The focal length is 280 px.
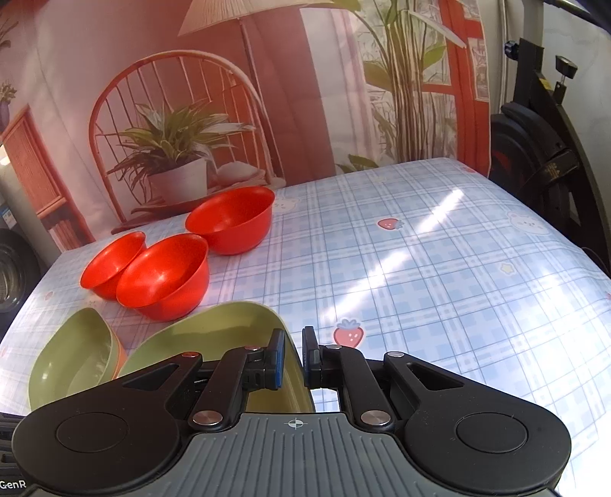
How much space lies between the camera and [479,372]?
0.17 m

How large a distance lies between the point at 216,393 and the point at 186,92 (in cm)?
56.3

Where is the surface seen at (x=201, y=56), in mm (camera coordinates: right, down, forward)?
(-171, -390, 404)

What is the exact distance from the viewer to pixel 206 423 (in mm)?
53

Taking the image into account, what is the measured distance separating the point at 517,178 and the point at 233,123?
69.1cm

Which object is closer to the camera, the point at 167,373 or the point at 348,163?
the point at 167,373

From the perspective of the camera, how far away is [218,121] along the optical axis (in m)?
0.50

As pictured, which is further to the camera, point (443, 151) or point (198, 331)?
point (443, 151)

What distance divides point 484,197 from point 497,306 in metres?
0.20

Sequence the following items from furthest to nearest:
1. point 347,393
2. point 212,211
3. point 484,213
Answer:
point 212,211
point 484,213
point 347,393

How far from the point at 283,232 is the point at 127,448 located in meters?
0.33

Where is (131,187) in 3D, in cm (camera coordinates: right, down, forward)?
(-37.7, -18.5, 57.4)

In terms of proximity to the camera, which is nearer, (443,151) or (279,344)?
(279,344)

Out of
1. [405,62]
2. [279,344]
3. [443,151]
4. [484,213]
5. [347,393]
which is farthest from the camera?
[443,151]

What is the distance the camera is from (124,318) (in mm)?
310

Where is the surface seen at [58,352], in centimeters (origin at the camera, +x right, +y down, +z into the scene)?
(-28.8, 10.5, 25.1)

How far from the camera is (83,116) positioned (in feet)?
1.44

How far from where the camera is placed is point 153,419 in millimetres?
52

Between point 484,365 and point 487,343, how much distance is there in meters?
0.02

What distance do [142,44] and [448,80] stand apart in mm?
612

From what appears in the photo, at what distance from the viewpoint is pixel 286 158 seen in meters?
0.57

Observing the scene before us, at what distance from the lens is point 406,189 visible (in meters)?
0.38

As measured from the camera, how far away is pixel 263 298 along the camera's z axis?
11.14 inches
